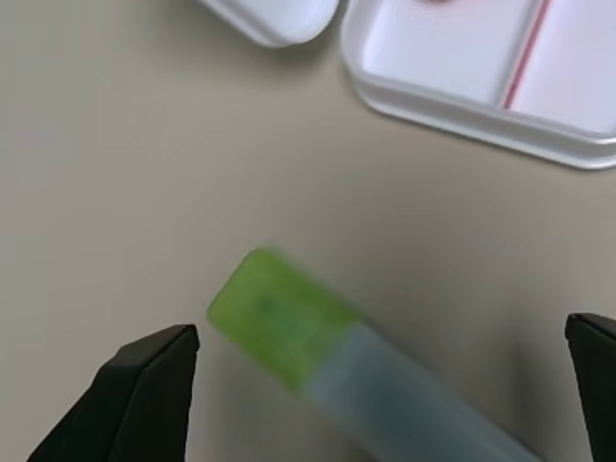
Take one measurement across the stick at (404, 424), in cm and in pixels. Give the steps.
Actual span ≈ 2.6 cm
Edge pixels: (376, 458), (441, 380)
Span in the image = √((441 - 376)² + (458 - 380)²) = 102 px
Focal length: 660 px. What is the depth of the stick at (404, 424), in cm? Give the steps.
Distance = focal length · actual span / span in the image = 660 · 2.6 / 102 = 16.8 cm
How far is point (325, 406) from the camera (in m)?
0.17
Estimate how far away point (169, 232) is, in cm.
19.4
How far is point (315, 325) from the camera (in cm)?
17.1
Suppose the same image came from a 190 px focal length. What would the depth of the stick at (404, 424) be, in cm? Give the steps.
Distance = focal length · actual span / span in the image = 190 · 2.6 / 102 = 4.8 cm
